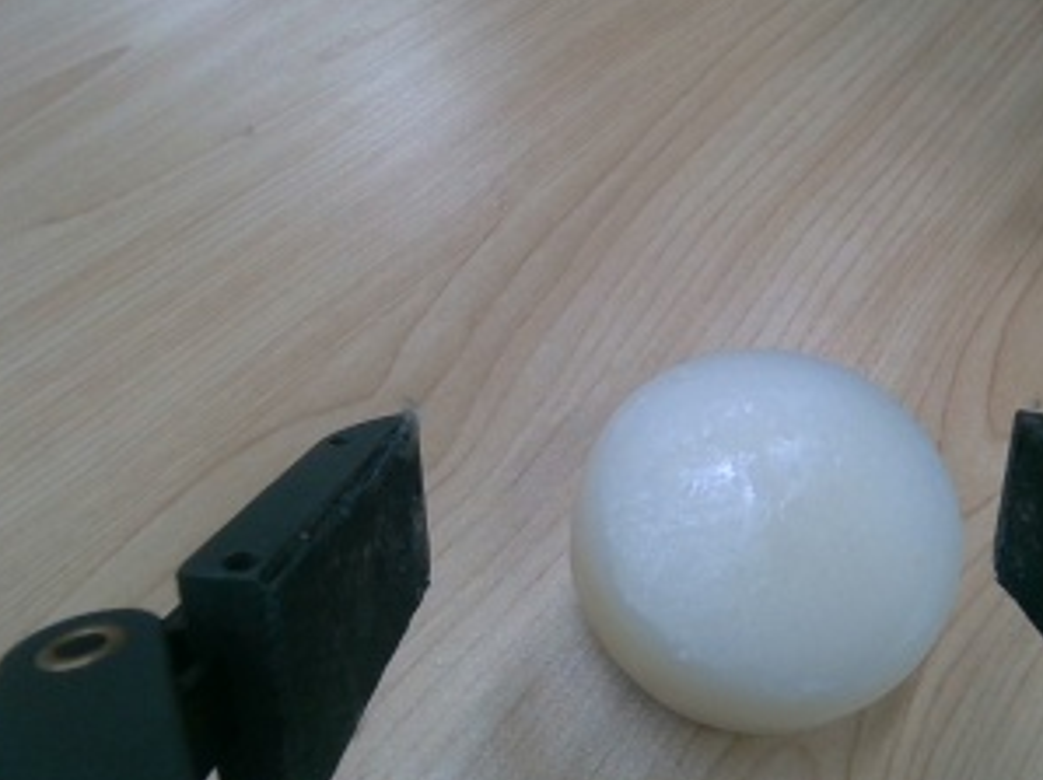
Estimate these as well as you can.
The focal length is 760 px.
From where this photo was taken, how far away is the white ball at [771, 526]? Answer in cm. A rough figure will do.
Around 12 centimetres.
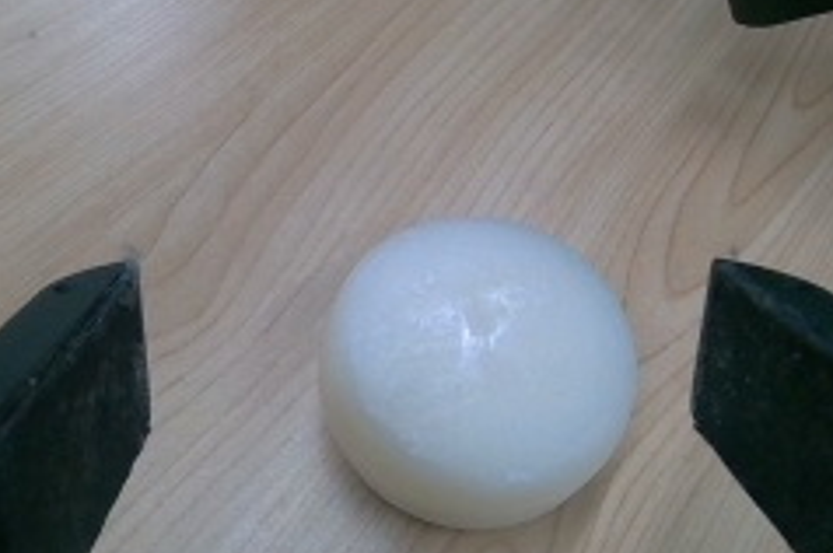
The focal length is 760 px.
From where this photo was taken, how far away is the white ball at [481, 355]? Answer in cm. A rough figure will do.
Around 15 centimetres.
